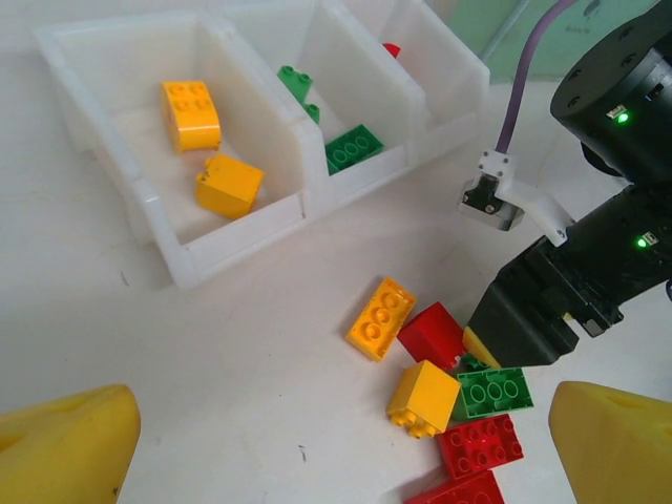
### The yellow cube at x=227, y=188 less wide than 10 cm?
yep

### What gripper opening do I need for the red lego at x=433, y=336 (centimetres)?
4.2 cm

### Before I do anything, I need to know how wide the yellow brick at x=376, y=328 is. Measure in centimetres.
3.2 cm

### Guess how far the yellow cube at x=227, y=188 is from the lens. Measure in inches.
11.7 in

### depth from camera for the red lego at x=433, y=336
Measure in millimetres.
301 mm

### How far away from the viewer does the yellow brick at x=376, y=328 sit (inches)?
12.4 in

